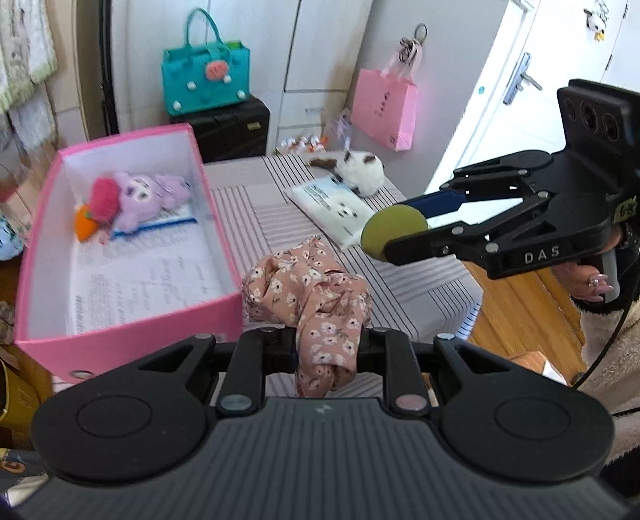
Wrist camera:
Of the pink flowered scrunchie at pixel <308, 292> and the little orange carrot at pixel <85, 226>, the one nearer the lens is the pink flowered scrunchie.
Of the white packet at pixel <334, 206> and the box at pixel <132, 336>, the one nearer the lens is the box.
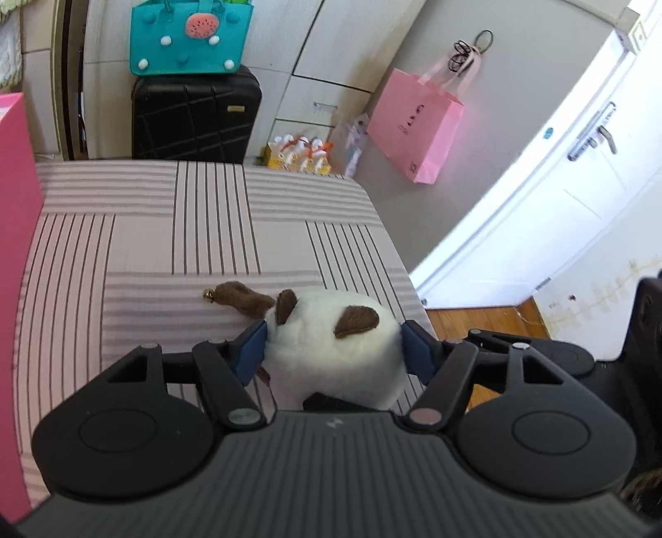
Of the spot at pixel <589, 347> and the small gold bell at pixel <208, 294>, the one nearer the lens is the small gold bell at pixel <208, 294>.
Of the spot at pixel <75, 208> and the spot at pixel <211, 137>, the one nearer the lens is the spot at pixel <75, 208>.
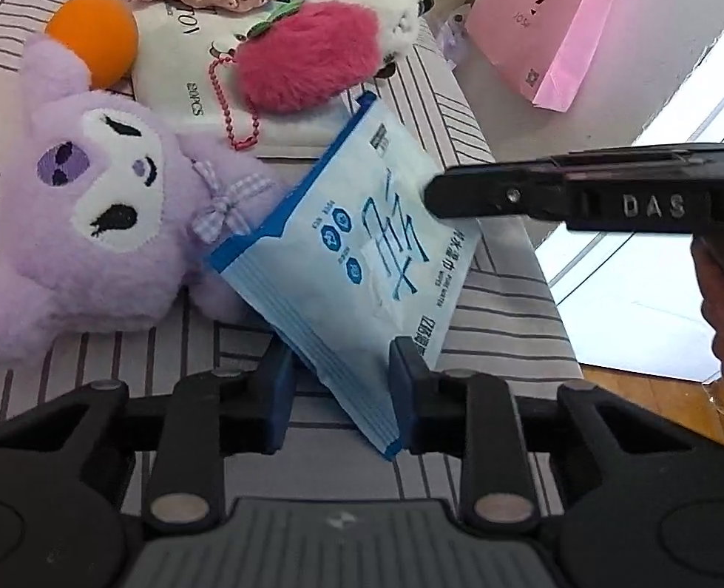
Of the spot at pixel <416, 458> and the spot at pixel <243, 117>, the one nearer the lens is the spot at pixel <416, 458>.
Of the spot at pixel <472, 387> and the spot at pixel <626, 353>, the one nearer the lens is the spot at pixel <472, 387>.
